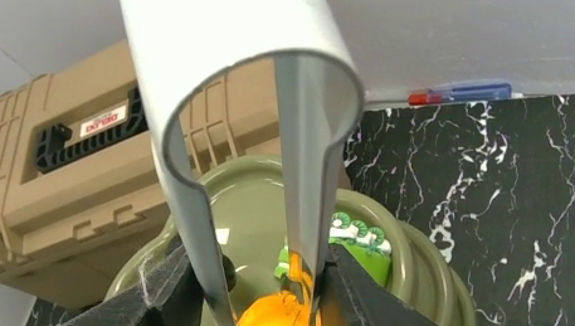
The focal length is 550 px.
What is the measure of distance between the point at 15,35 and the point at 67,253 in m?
0.391

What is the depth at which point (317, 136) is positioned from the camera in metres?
0.104

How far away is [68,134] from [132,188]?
13.2cm

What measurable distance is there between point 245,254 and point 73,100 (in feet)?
1.122

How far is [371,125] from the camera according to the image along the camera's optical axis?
2.232 feet

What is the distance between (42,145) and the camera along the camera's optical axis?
1.875 ft

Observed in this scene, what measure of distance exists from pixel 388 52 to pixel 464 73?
92 millimetres

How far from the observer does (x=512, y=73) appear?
0.612m

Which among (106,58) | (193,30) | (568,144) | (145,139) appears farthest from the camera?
(106,58)

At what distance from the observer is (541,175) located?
21.68 inches

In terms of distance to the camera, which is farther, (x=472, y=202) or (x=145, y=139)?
(x=472, y=202)

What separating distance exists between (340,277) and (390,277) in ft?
0.625

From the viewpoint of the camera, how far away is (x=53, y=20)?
740 mm

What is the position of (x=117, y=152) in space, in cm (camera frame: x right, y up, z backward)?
(-15.7, 0.9, -50.7)

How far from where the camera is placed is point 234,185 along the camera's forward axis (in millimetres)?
382

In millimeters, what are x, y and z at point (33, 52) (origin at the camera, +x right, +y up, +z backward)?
(-370, 161, -800)

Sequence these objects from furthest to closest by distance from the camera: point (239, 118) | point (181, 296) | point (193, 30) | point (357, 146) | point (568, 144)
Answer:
1. point (357, 146)
2. point (568, 144)
3. point (239, 118)
4. point (181, 296)
5. point (193, 30)

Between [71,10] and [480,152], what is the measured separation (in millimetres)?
540

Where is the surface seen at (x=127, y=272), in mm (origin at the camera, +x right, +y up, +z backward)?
(-107, -73, -362)

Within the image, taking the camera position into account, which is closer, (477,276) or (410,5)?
(477,276)

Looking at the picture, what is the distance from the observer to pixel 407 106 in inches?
26.46

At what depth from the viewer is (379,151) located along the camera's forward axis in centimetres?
65.5

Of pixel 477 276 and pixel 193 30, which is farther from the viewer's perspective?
pixel 477 276
